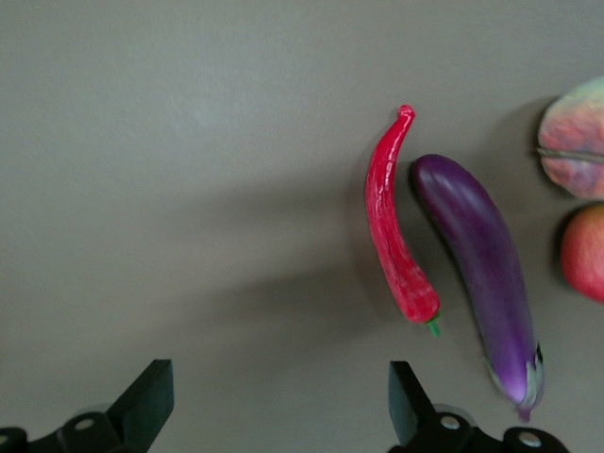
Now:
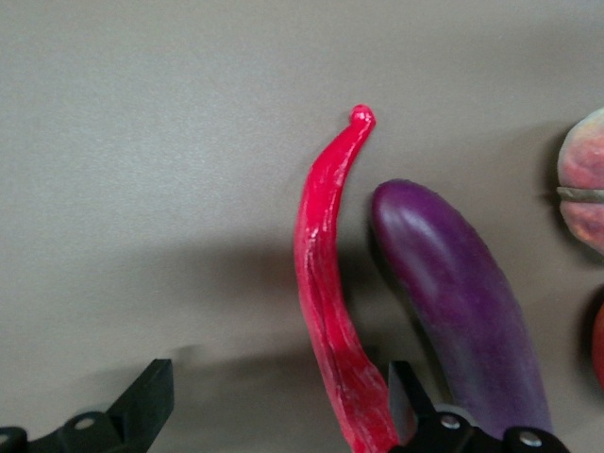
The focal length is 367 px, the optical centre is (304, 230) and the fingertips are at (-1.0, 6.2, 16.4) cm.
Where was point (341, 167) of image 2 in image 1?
[394, 149]
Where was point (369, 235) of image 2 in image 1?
[412, 188]
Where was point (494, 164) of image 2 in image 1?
[495, 134]
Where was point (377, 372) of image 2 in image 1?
[420, 270]
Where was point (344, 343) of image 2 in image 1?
[400, 254]
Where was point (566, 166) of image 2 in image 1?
[543, 135]
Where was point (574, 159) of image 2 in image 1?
[547, 132]
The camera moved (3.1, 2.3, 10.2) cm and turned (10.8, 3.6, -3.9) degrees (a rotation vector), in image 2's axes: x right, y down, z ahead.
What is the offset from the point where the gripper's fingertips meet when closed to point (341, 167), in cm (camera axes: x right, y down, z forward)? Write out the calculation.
Match in image 1: (394, 149)
Lens distortion: small
Without the rotation = (394, 149) rotated by (-10.8, -3.6, 3.9) degrees = (371, 225)
Parallax in y = 225 − 167 = 58 px
Pixels from centre = 225 − 230 = -5 px
Depth = (focal length × move down − pixels from centre × move ahead) ÷ parallax = (367 × 2.3 − (-5) × 10.2) ÷ 58 = (844.1 − (-51)) ÷ 58 = 895.1 ÷ 58 = 15.4 cm
Right of the camera = (x − centre x) × depth ÷ focal length = (341 − 304) × 15.4 ÷ 367 = 1.6 cm
Down from the camera = (y − centre y) × depth ÷ focal length = (167 − 230) × 15.4 ÷ 367 = -2.6 cm
From the fingertips = (right, down, depth) − fingertips = (1.6, -2.6, 15.4) − (-1.0, 6.2, 16.4) = (2.6, -8.8, -1.0) cm
Between the fingers? no
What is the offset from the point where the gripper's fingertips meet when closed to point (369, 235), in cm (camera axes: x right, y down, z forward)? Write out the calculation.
Match in image 1: (412, 188)
Lens distortion: small
Without the rotation = (412, 188) rotated by (-10.8, -3.6, 3.9) degrees = (387, 264)
Parallax in y = 264 − 235 = 29 px
Pixels from centre = 264 − 230 = 34 px
Depth = (focal length × move down − pixels from centre × move ahead) ÷ parallax = (367 × 2.3 − 34 × 10.2) ÷ 29 = (844.1 − 346.8) ÷ 29 = 497.3 ÷ 29 = 17.1 cm
Right of the camera = (x − centre x) × depth ÷ focal length = (369 − 304) × 17.1 ÷ 367 = 3.0 cm
Down from the camera = (y − centre y) × depth ÷ focal length = (235 − 230) × 17.1 ÷ 367 = 0.2 cm
From the fingertips = (right, down, depth) − fingertips = (3.0, 0.2, 17.1) − (-1.0, 6.2, 16.4) = (4.0, -6.0, 0.7) cm
Between the fingers? no
